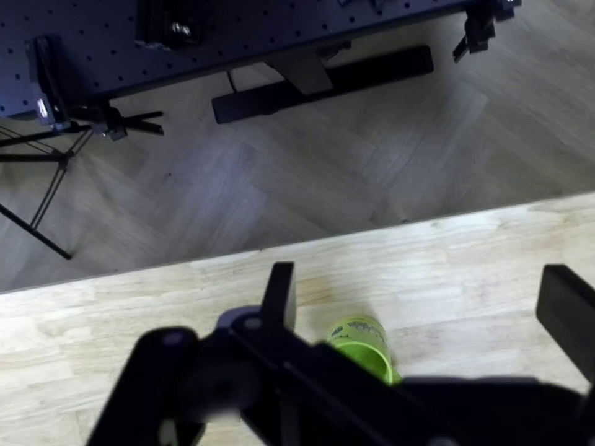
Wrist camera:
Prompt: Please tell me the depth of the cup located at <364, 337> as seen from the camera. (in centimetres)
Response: 52.9

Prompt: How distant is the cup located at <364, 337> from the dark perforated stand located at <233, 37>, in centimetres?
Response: 39.9

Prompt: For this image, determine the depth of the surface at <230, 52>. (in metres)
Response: 0.575

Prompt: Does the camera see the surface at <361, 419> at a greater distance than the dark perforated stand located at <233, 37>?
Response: no

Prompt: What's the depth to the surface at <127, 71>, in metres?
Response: 0.598

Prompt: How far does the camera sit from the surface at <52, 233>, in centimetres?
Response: 146.5

